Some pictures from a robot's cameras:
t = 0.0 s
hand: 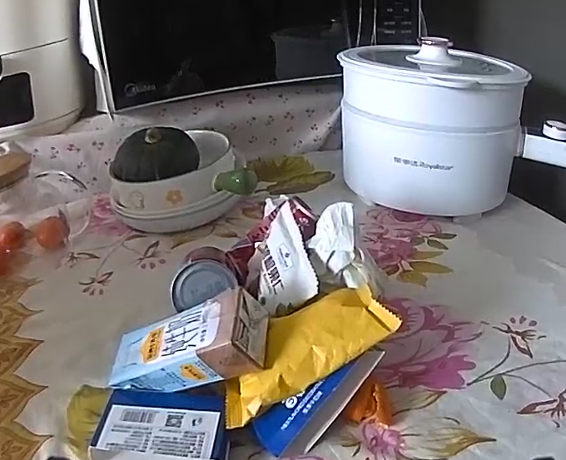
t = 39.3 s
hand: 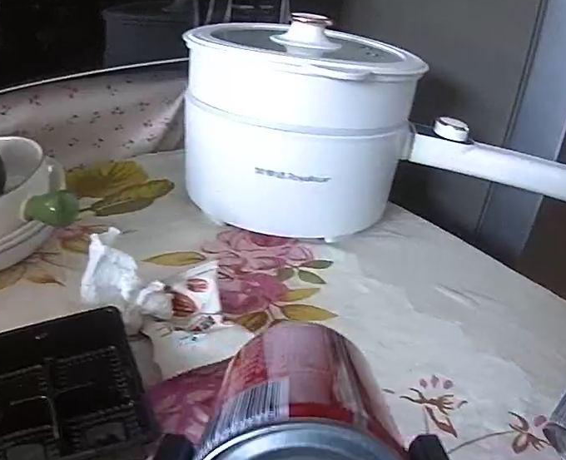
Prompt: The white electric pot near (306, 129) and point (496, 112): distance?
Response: approx. 30.2 centimetres

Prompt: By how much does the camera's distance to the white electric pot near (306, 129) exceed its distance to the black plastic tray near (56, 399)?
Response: approx. 14.7 centimetres

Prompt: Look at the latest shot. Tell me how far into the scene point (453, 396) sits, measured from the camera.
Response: approx. 33.2 centimetres

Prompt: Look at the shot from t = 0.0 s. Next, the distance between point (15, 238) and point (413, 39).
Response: approx. 61.0 centimetres

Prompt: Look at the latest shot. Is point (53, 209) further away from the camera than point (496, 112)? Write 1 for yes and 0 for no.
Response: 0

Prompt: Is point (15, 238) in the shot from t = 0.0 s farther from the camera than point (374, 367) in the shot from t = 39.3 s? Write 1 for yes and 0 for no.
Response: 1

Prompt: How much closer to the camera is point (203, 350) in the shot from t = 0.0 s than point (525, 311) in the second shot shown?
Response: 12.8 centimetres

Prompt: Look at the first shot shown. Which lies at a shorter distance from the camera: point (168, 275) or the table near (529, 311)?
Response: the table near (529, 311)

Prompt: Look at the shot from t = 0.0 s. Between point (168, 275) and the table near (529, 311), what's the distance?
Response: approx. 35.7 centimetres

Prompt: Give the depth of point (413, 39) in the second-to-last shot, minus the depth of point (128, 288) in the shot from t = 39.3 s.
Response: 37.1 centimetres

